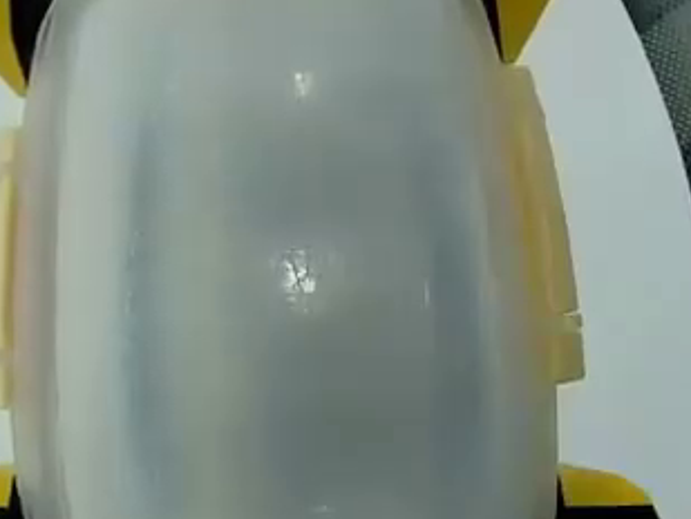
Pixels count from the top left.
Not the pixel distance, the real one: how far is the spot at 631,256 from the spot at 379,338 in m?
0.123 m

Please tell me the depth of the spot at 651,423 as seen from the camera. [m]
0.147 m

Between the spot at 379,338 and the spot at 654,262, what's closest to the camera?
the spot at 379,338

